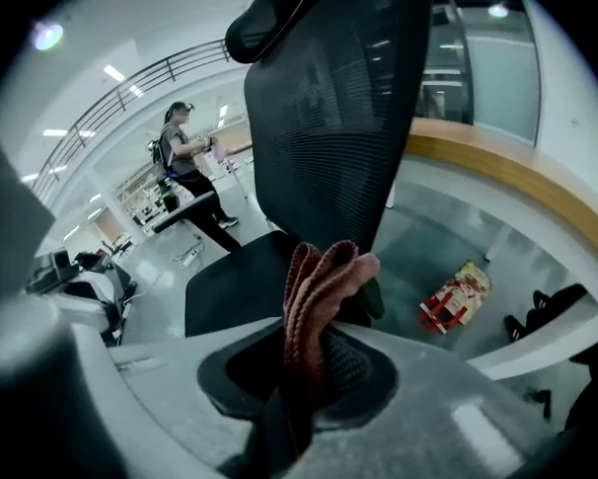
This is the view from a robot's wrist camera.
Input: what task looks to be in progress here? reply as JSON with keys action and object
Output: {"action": "holding", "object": "folded cloth"}
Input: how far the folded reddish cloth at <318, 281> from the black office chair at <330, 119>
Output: ~7.1 inches
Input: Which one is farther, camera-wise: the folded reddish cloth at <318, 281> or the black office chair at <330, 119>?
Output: the black office chair
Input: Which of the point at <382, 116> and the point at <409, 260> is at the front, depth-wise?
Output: the point at <382, 116>
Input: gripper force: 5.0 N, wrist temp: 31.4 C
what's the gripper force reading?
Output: 5.0 N
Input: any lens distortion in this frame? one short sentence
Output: Yes, there's strong fisheye distortion, with straight edges bending and the corners going dark.
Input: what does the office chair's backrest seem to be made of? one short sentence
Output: It looks like black mesh.
